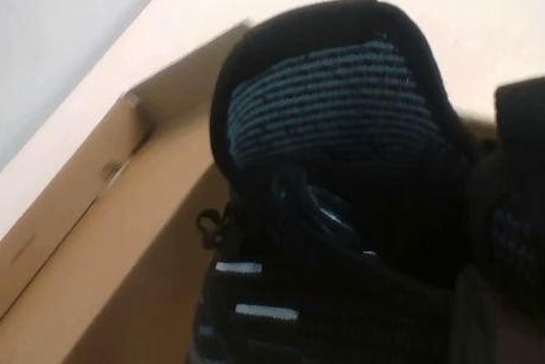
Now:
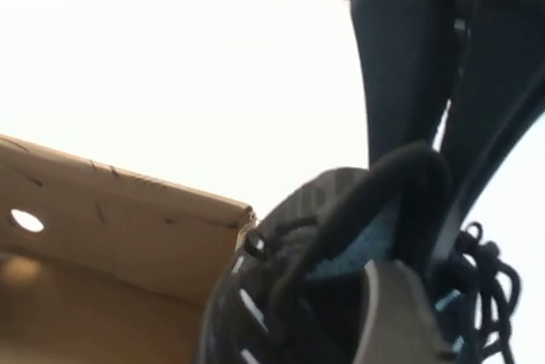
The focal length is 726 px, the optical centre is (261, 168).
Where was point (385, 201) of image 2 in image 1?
moved
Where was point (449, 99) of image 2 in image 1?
out of view
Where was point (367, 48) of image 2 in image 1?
out of view
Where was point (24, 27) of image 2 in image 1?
out of view
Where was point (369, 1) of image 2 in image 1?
moved
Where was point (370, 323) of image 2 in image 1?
on the gripper
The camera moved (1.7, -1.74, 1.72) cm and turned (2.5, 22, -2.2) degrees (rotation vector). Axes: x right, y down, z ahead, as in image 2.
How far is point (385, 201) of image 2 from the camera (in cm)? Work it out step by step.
Same point in image 1: it moved, so can't triangulate
Estimated depth ≈ 17.2 cm
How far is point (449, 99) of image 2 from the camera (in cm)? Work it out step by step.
Same point in image 1: out of view, so can't triangulate
Estimated depth ≈ 18.7 cm
